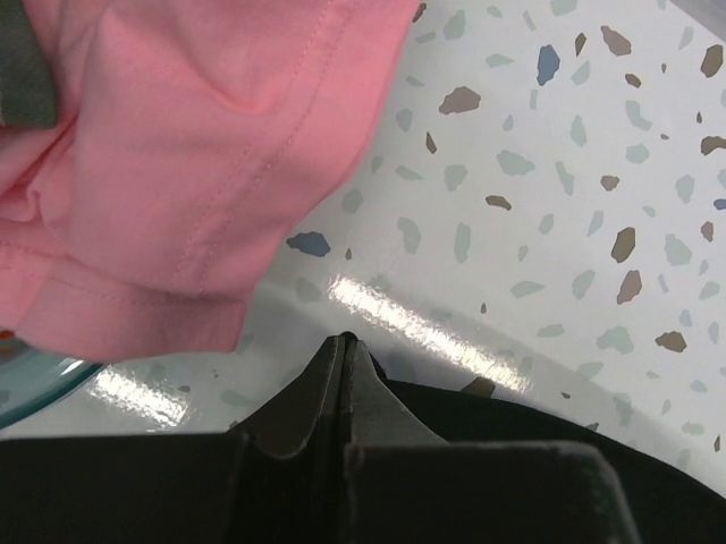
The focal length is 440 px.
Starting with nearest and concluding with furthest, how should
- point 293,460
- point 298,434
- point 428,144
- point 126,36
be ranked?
1. point 293,460
2. point 298,434
3. point 126,36
4. point 428,144

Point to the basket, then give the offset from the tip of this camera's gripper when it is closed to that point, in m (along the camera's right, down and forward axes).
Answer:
(23, 385), offset (-0.138, 0.022, 0.036)

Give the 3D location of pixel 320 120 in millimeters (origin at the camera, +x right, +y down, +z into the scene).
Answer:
(-13, -40, 114)

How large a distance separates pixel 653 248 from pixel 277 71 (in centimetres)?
22.1

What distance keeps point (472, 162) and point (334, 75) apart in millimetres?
120

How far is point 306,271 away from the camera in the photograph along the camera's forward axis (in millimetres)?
205

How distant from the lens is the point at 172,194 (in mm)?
107

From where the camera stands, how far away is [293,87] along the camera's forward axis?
112 mm

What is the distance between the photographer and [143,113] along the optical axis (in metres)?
0.105

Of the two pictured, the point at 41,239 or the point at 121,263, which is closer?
the point at 121,263

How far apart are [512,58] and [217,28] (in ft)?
0.563

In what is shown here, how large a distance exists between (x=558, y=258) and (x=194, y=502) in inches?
8.93

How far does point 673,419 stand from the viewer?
0.239 metres

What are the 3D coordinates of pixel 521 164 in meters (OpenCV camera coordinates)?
(0.077, -0.057, 0.225)

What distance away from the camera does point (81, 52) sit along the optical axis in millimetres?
115

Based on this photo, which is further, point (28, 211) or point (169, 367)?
point (169, 367)

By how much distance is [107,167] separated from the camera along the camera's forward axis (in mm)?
106

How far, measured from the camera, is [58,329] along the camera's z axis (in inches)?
4.25
